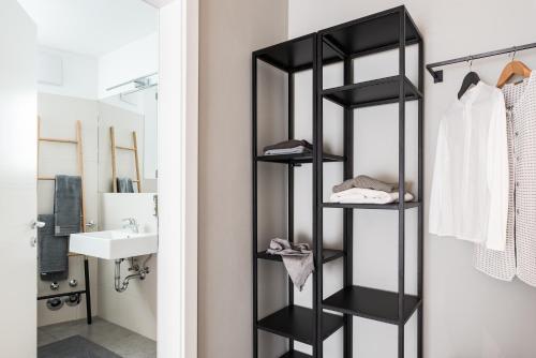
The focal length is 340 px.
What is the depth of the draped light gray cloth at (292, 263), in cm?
151.2
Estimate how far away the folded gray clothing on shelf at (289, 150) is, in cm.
160.1
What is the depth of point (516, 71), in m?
1.293
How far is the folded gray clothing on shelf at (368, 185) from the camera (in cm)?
144.5
